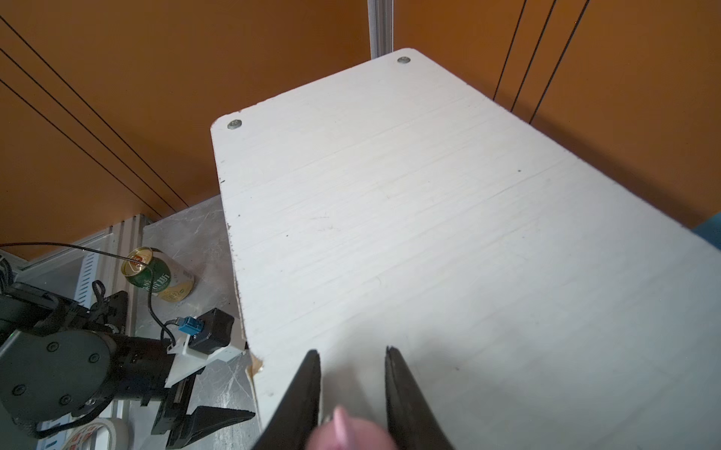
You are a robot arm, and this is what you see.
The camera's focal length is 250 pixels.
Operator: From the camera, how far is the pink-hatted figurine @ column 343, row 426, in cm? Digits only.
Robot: 5.8
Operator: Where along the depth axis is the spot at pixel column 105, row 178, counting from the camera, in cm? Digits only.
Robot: 57.8
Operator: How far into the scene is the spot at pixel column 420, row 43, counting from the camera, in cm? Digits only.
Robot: 52.5
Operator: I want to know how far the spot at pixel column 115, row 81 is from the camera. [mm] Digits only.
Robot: 473
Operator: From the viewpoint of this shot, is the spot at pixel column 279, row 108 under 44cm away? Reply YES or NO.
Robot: YES
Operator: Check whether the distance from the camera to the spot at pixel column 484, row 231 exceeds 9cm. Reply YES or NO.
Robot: YES
